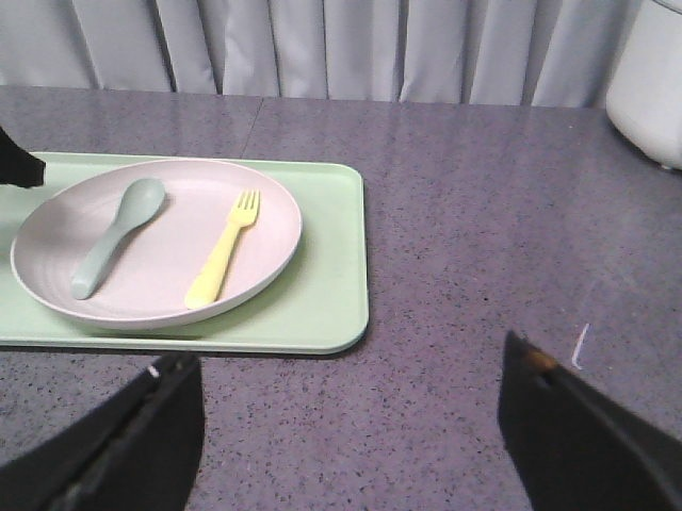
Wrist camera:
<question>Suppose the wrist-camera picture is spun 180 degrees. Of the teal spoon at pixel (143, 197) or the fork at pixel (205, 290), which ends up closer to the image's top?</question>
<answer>the fork</answer>
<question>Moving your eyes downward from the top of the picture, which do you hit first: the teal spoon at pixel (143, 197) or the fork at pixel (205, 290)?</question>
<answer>the teal spoon</answer>
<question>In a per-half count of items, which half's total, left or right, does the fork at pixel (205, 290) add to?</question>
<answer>left</answer>
